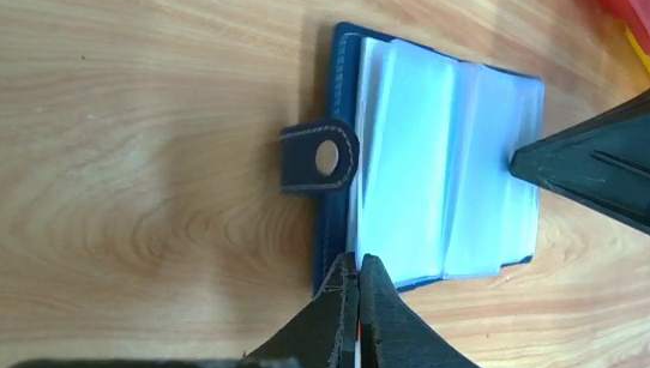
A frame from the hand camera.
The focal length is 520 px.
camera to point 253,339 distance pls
As far as I can tell, point 253,339 is 18.3 centimetres from the camera.
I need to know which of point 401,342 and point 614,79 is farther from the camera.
Depth comparison of point 401,342 and point 614,79: the farther is point 614,79.
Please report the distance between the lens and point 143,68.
The range from the camera to point 143,68 is 15.4 centimetres.
